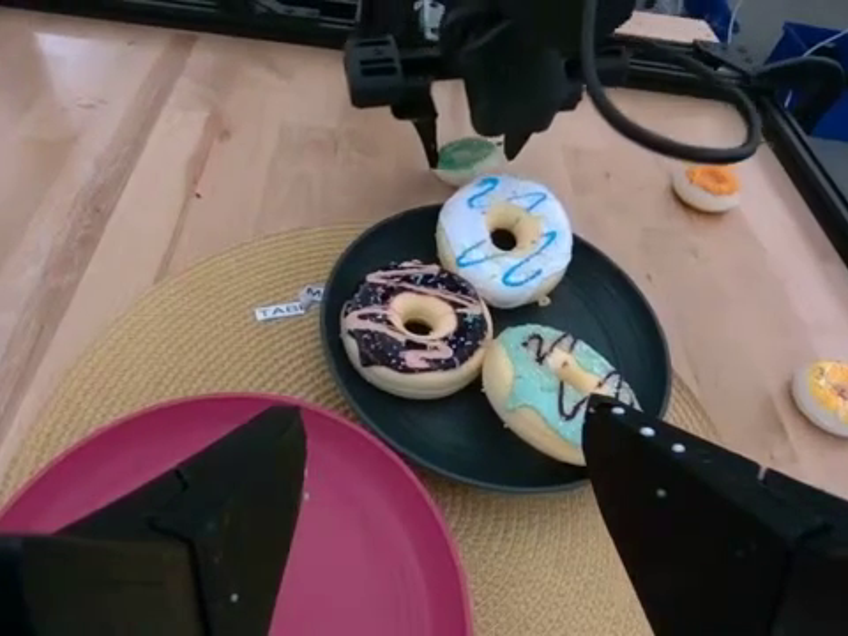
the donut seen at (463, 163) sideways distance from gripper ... right by 0.042m
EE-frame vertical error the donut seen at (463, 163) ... up by 0.016m
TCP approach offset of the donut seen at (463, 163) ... 0.350m
